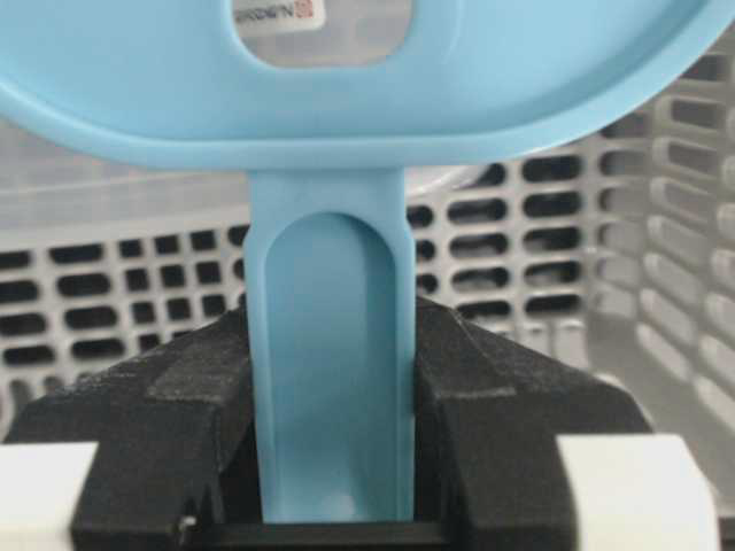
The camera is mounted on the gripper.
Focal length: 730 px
The estimated depth of the spot at pixel (x=671, y=222) from the camera is 25.4 centimetres.
The camera sees the spot at pixel (x=314, y=46) at a depth of 19.3 centimetres.
Of the spot at pixel (x=80, y=198) and the spot at pixel (x=25, y=264), the one in front from the camera's view is the spot at pixel (x=80, y=198).
